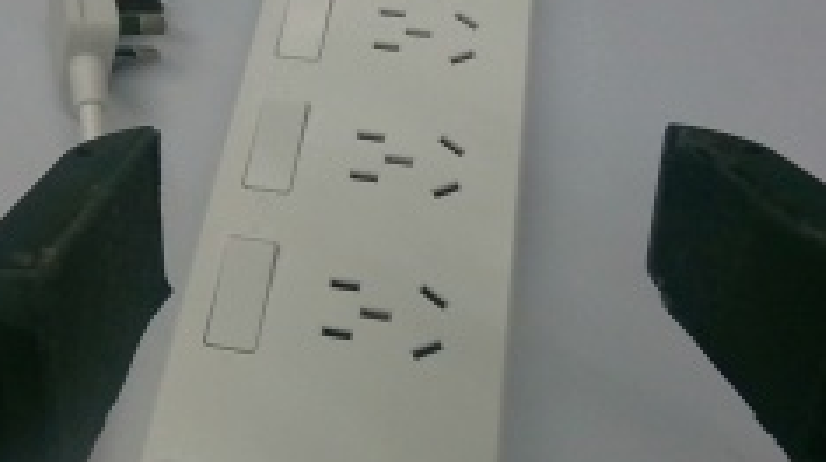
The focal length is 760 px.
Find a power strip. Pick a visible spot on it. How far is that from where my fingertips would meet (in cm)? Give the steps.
Where the fingertips would meet: pixel (398, 173), depth ≈ 11.2 cm
Power strip: pixel (383, 236), depth ≈ 20.5 cm
Ahead = object depth − fingertip depth = 20.5 − 11.2 = 9.3 cm
Right of the fingertips ≈ 0.3 cm
Down from the fingertips ≈ 2.2 cm
Distance = √(ahead² + right² + down²) = √(9.3² + 0.3² + 2.2²) = 9.6 cm
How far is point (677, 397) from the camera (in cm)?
20.6
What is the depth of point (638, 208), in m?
0.231
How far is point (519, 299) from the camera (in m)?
0.221
